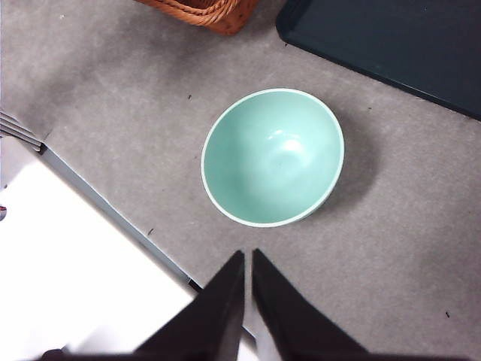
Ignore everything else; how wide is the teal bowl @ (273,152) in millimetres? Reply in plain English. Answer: Something like 122 mm.
